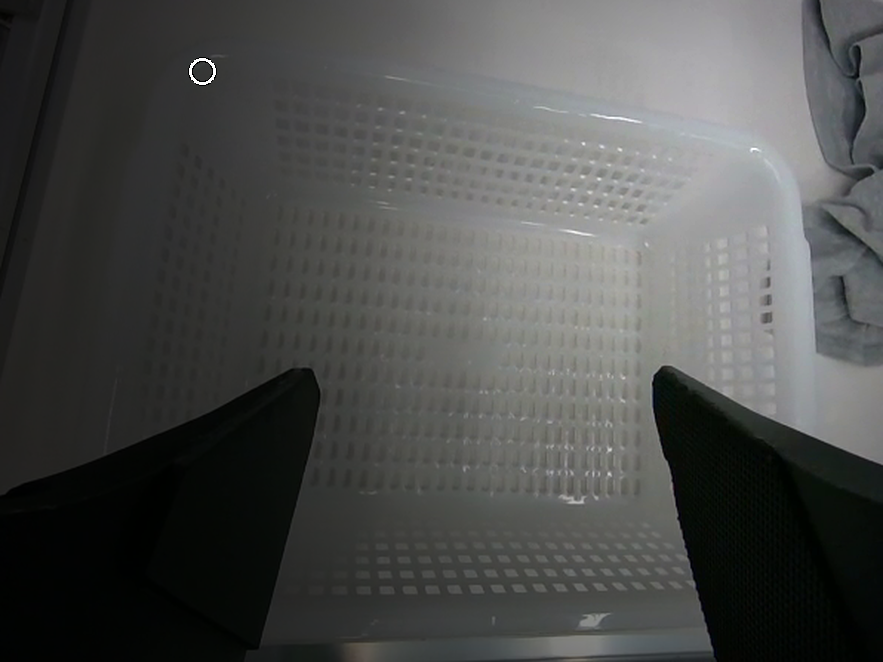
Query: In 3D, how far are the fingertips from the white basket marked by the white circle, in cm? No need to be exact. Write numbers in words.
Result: twenty-two centimetres
